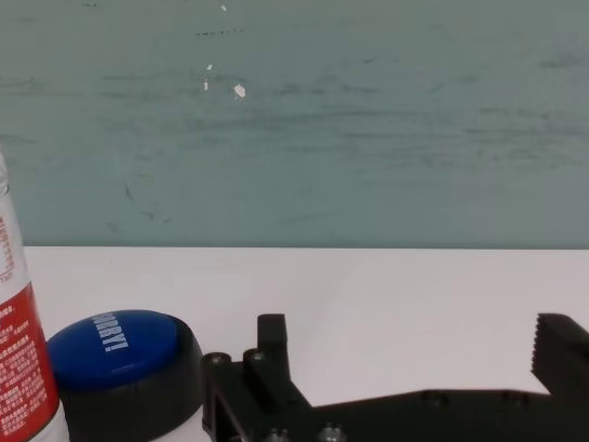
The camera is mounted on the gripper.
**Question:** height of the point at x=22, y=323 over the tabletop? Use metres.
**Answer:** 0.082 meters

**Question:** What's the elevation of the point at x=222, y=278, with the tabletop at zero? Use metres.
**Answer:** 0.000 meters

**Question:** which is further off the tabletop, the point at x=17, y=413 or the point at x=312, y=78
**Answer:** the point at x=312, y=78

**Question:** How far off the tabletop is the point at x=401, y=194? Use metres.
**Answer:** 0.041 meters

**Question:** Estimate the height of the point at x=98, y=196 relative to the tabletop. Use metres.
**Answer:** 0.043 meters

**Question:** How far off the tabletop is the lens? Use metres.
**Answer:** 0.183 meters

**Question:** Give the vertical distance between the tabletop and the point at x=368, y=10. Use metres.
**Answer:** 0.170 meters

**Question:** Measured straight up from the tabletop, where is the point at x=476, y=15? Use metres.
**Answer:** 0.160 meters

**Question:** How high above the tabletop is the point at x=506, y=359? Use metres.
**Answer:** 0.000 meters

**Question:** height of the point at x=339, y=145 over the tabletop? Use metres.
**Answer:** 0.079 meters

